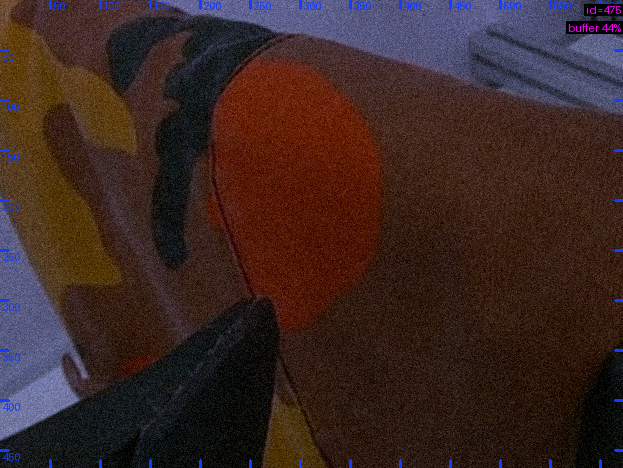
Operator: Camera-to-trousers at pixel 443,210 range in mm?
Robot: 137
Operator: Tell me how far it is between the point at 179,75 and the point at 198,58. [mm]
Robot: 6
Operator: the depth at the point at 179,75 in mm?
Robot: 183
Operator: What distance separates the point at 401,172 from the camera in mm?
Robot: 142
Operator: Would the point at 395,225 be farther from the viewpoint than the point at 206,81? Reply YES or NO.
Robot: NO
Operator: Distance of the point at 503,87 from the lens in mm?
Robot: 761
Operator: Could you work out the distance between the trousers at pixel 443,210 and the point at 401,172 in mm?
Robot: 11
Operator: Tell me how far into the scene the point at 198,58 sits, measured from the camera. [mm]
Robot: 182
